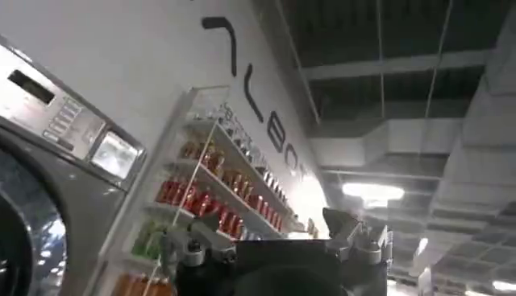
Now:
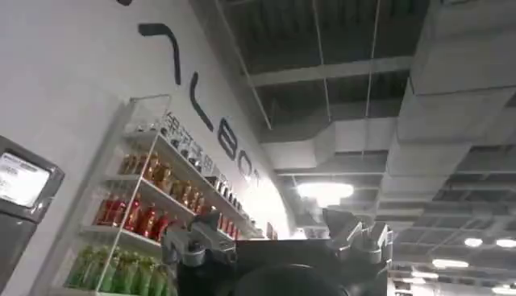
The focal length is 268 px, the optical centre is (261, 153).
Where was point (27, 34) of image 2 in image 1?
[112, 28]
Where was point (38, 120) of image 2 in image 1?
[116, 105]
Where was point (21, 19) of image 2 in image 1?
[109, 16]
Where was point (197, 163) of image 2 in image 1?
[247, 153]
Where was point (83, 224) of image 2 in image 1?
[147, 200]
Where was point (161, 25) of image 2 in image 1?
[222, 18]
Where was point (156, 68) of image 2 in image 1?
[215, 60]
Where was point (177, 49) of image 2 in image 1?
[235, 42]
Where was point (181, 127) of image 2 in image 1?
[233, 117]
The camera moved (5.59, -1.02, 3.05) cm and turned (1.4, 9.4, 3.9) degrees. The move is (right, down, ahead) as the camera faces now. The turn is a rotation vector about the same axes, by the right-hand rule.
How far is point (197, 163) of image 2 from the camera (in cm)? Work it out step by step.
Same point in image 1: (247, 153)
Lens distortion: small
With the camera's turn undone = (247, 153) rotated by (-1.4, -9.4, -3.9) degrees = (202, 162)
Parallax in x = 202 − 197 = 5 px, too small to triangulate
Estimated depth ≈ 236.5 cm
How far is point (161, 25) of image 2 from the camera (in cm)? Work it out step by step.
Same point in image 1: (222, 18)
Lens distortion: small
With the camera's turn undone = (222, 18) rotated by (-1.4, -9.4, -3.9) degrees = (167, 25)
Parallax in x = 167 − 161 = 6 px, too small to triangulate
Estimated depth ≈ 264.4 cm
